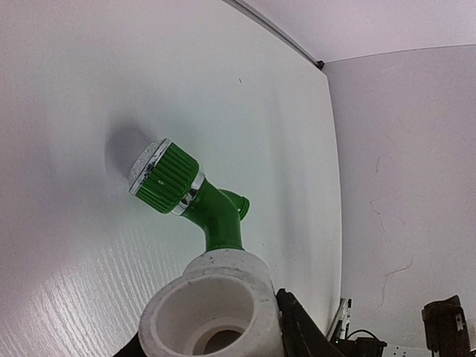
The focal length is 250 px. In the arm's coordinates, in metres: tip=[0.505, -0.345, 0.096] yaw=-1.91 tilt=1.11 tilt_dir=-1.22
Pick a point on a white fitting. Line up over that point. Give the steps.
White fitting: pixel (217, 312)
Going straight down, the gripper lands at: (119, 270)
Offset right in the picture ≈ -0.010 m (measured in the arm's xy plane; from this camera angle, the point appears right of the landing spot)
Offset up in the picture ≈ 0.000 m
Picture right, in the arm's axes = (cos(yaw), sin(yaw)) = (cos(-1.91), sin(-1.91)) = (-0.333, -0.943)
Picture up, in the arm's axes = (-sin(yaw), cos(yaw)) = (0.943, -0.333)
Move = offset right × picture right + offset up × picture up = -0.010 × (-0.333, -0.943) + 0.000 × (0.943, -0.333) = (0.003, 0.009) m
Goal = tip + move = (0.505, -0.345) + (0.003, 0.009) = (0.508, -0.336) m
Distance to move = √(0.003² + 0.009²) = 0.009 m
Lined up before moving (within 0.02 m)? 0.009 < 0.02, so yes
